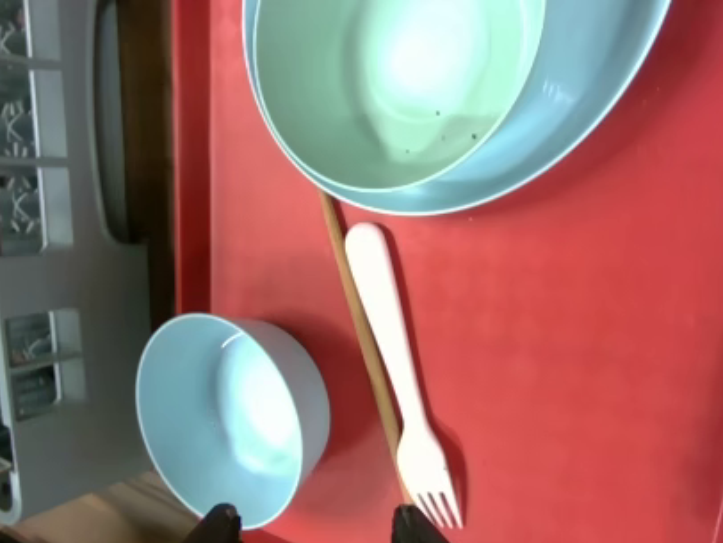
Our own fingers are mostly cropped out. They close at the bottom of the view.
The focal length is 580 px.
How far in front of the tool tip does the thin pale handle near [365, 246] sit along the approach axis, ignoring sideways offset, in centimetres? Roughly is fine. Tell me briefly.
20 centimeters or so.
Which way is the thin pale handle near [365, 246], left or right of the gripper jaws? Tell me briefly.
Pretty sure it's right.
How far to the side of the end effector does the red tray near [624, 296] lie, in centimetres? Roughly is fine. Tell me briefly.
It comes to 12 centimeters right.
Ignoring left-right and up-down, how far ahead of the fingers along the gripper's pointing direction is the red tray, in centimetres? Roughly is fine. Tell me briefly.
Around 14 centimeters to go.
